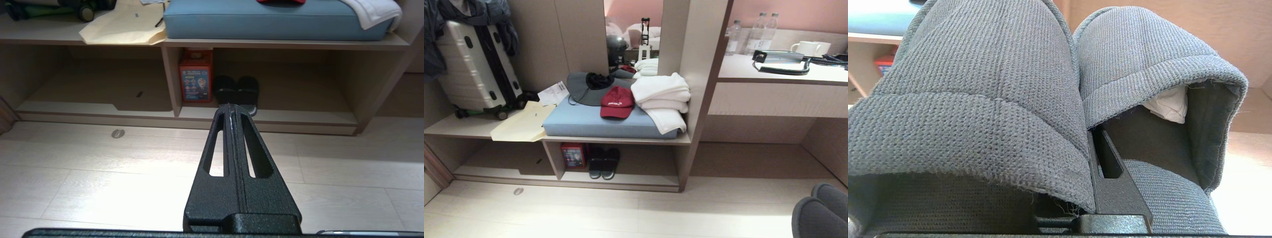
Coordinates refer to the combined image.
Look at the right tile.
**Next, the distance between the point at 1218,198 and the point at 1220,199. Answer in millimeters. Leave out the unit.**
8

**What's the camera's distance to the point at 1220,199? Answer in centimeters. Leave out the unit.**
78.4

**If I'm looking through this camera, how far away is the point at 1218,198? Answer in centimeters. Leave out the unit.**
78.9

